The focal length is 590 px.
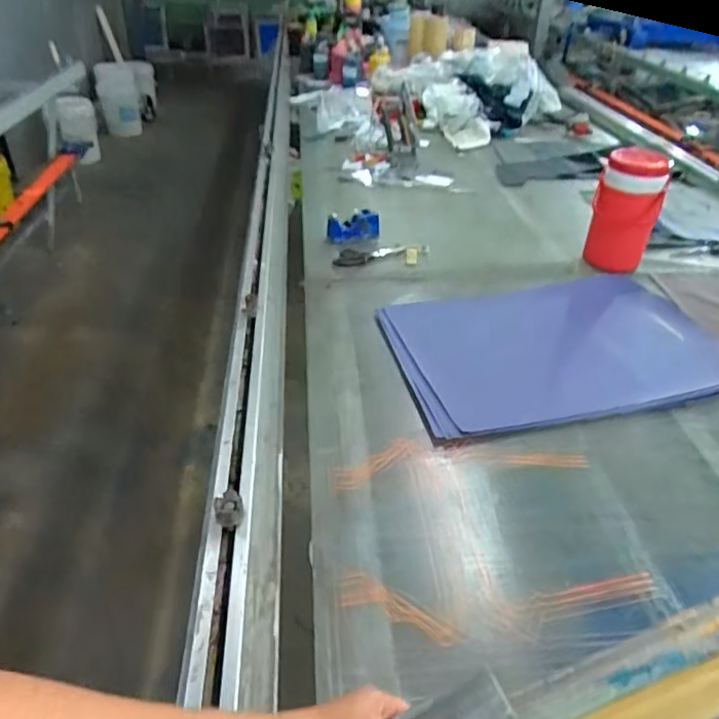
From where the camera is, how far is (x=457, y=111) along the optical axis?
2046mm

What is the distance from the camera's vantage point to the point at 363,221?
4.695 feet

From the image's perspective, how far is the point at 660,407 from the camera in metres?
0.983

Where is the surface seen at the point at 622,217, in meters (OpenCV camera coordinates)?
(0.553, -0.299, 1.242)

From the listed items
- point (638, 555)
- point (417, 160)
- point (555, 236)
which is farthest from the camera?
point (417, 160)

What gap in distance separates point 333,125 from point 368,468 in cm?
152.8

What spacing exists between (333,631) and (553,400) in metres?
0.560

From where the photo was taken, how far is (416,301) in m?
1.246

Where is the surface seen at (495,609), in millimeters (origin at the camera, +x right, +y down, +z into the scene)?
(159, 292, 692)

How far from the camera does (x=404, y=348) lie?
3.536ft

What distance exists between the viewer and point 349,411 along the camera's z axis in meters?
0.995

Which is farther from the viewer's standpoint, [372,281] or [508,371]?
[372,281]

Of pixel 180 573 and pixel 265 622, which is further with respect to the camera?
pixel 180 573

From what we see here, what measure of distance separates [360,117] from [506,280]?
105.4cm

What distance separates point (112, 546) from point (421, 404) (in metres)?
1.255

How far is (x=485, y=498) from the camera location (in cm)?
81.8

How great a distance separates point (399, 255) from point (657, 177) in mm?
555

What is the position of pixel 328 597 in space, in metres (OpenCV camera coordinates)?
(-0.036, 0.273, 0.680)

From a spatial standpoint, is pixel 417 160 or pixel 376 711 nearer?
pixel 376 711

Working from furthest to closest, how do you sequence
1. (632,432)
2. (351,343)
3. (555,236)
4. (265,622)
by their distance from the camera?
(555,236), (351,343), (632,432), (265,622)

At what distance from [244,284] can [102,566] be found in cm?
103.6

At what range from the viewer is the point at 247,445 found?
0.863m

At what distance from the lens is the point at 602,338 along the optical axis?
3.648ft
